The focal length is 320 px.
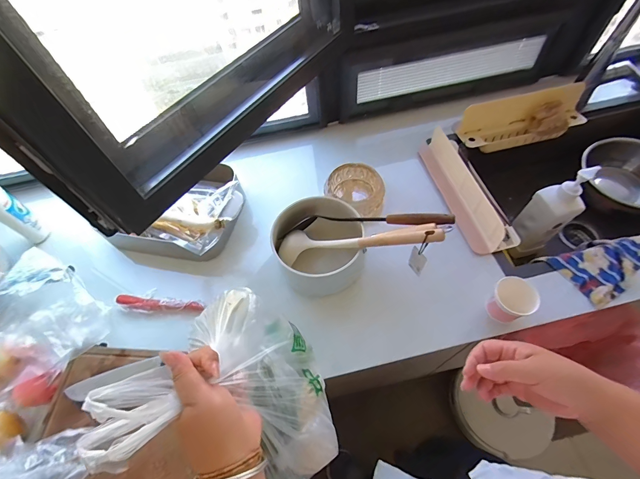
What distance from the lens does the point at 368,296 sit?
68.4cm

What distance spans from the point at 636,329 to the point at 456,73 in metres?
0.768

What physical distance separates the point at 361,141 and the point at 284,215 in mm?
510

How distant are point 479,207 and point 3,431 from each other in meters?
0.989

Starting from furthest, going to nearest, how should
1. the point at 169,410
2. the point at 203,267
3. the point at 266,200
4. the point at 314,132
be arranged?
1. the point at 266,200
2. the point at 314,132
3. the point at 203,267
4. the point at 169,410

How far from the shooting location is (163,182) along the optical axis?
47.7 centimetres

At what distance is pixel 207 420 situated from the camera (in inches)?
11.15

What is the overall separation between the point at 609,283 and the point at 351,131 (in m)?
0.749

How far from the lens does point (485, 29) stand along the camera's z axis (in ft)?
3.118

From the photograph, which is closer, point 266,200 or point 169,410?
point 169,410

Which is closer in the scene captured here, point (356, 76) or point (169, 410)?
point (169, 410)

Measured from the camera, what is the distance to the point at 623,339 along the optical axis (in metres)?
0.649

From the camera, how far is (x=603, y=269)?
2.155 ft

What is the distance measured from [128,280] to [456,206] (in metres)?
1.050

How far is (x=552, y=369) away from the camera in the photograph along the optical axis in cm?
35.3

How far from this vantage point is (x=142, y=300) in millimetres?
687

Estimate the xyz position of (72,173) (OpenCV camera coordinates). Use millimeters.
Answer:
(-289, -77, 371)

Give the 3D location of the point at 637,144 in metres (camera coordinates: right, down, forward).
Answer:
(0.923, -0.277, 0.923)

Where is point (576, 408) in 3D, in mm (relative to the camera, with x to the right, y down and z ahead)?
(280, 184, 346)

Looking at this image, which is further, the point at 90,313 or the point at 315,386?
the point at 90,313

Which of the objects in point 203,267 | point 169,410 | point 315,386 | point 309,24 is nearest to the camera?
point 169,410

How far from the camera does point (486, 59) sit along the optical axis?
894 mm

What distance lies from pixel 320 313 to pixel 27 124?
0.529 metres
